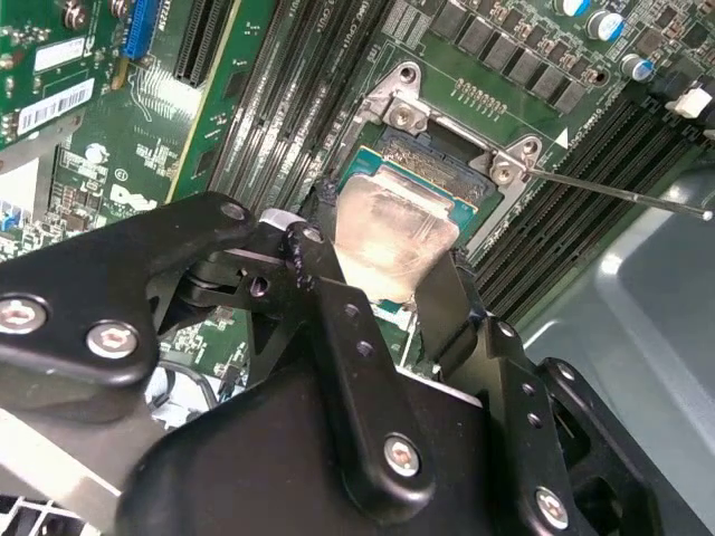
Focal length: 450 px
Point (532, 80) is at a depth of 15.5cm.
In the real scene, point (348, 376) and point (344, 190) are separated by 7.8cm, point to point.
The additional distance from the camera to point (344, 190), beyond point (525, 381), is 4.0cm.
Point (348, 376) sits 7.1cm from the camera.
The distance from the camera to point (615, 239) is 19.6cm.
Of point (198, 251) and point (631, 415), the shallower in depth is point (198, 251).
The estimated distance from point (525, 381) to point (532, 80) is 11.0cm.
